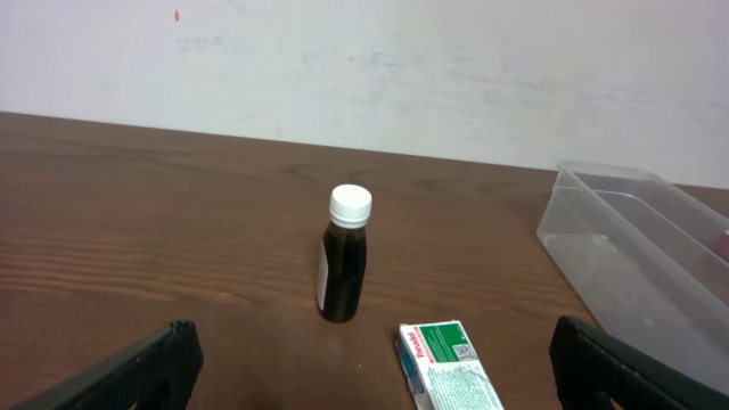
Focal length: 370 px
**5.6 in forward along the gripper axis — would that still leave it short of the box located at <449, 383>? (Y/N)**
N.

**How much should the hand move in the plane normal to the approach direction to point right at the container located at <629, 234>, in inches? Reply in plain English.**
Aligning the claw with the container located at <629, 234> in gripper coordinates takes 8.9 in to the right and 3.5 in down.

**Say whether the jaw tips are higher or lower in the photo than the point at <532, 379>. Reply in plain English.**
The jaw tips are higher in the photo.

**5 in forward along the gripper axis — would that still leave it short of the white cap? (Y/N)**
Y.

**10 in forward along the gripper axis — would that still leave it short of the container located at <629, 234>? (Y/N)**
N.

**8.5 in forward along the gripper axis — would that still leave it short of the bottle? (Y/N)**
N.

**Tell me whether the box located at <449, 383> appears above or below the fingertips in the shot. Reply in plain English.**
The box located at <449, 383> appears below the fingertips in the shot.

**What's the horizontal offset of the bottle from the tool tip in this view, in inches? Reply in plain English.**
Lining my fingers up with the bottle takes a sideways move of 0.6 in to the left.

